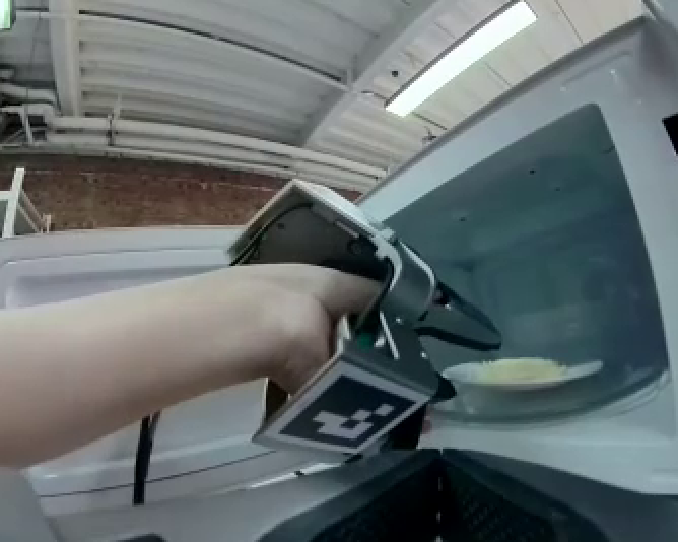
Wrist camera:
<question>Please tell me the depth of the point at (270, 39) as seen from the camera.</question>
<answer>About 6.0 ft</answer>
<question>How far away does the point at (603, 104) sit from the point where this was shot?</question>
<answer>About 0.3 ft</answer>
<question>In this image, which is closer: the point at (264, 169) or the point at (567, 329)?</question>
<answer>The point at (567, 329)</answer>
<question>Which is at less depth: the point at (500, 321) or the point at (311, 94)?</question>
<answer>The point at (500, 321)</answer>
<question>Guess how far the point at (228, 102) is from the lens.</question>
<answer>About 7.7 ft</answer>
